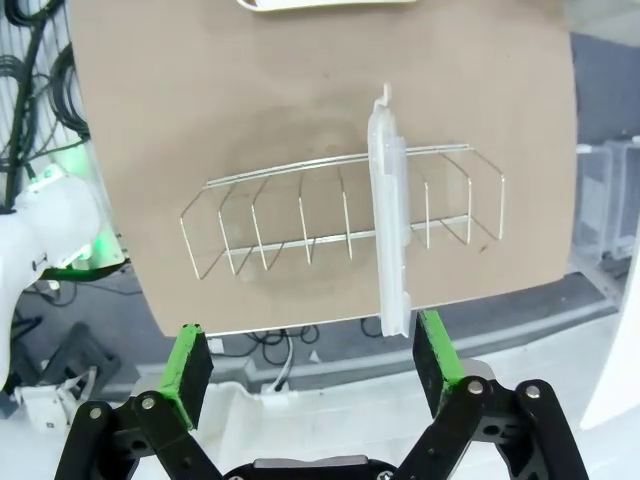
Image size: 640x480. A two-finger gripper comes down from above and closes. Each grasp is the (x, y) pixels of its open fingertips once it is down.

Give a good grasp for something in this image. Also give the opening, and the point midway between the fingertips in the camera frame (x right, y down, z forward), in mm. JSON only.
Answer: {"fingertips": [[357, 222], [409, 216]], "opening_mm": 40, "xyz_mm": [48, -21, 269]}

